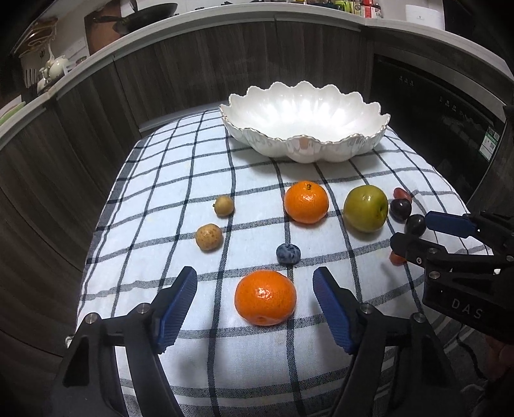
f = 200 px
so where's the blueberry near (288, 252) relative to the camera? x, y, z please, in metres, axes x right, y down, z forward.
0.030, 0.030, 0.168
In metres, what is the displacement from the camera's optical center to the mandarin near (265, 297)? Use the axes x right, y down, z forward.
0.007, 0.051, 0.120
